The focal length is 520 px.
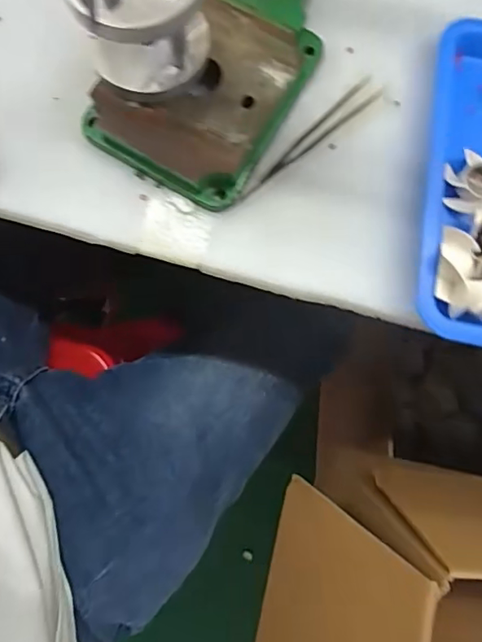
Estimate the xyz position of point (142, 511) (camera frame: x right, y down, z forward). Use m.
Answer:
(-0.081, 0.146, 0.481)

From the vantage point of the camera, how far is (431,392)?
0.969 metres

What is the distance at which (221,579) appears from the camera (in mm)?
625

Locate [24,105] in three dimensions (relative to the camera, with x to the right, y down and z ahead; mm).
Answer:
(-151, -152, 334)

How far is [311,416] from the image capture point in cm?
71.2

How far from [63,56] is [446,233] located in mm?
284

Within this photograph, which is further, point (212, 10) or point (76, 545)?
point (76, 545)

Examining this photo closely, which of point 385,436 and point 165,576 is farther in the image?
point 385,436

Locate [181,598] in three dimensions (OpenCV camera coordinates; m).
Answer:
(-0.060, 0.263, 0.607)

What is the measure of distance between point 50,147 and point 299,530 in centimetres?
36.9

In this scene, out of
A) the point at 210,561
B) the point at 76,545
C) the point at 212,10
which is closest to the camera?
the point at 212,10

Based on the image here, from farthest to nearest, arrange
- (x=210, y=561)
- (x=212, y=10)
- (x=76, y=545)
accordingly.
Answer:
1. (x=210, y=561)
2. (x=76, y=545)
3. (x=212, y=10)

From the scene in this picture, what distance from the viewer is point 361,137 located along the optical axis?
33.8 cm

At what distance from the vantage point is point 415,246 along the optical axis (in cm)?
32.6

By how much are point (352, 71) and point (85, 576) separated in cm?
44.7

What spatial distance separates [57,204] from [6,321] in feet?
0.729

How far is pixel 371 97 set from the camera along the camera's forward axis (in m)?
0.340

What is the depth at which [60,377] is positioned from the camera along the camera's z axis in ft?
1.768

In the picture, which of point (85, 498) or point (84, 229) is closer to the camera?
point (84, 229)

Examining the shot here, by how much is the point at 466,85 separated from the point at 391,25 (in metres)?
0.071

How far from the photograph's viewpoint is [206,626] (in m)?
0.583

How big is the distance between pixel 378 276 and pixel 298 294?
51 mm

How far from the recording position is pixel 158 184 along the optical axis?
0.335 m
